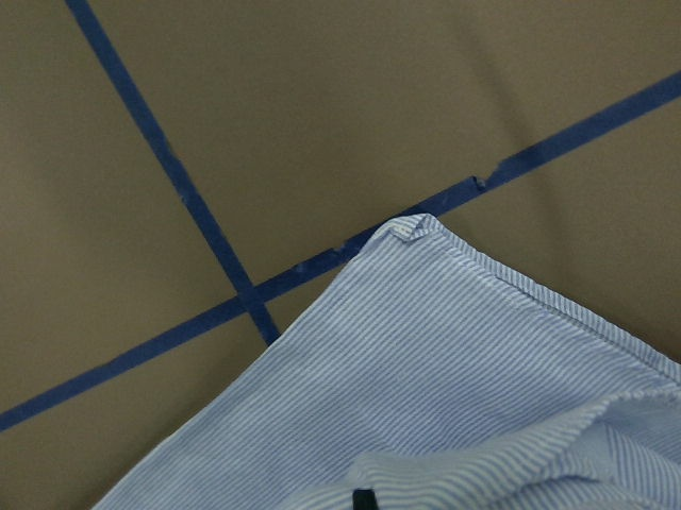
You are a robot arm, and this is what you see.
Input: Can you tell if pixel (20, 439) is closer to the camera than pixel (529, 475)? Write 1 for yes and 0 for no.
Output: 0
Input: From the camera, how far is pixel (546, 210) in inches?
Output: 8.5 in.
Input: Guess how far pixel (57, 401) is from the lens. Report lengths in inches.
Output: 10.8 in.
